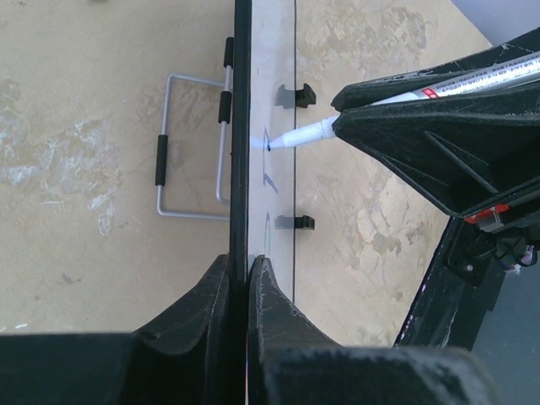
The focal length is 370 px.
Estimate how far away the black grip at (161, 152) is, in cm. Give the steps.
Physical size ≈ 5.3 cm
Edges: (160, 184), (163, 134)
Size in pixels = √((163 − 160)² + (184 − 134)²) = 50 px
Depth = focal length × physical size / size in pixels = 370 × 5.3 / 50 = 39.2 cm
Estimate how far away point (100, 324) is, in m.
0.347
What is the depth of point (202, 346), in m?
0.065
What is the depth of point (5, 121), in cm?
33.6
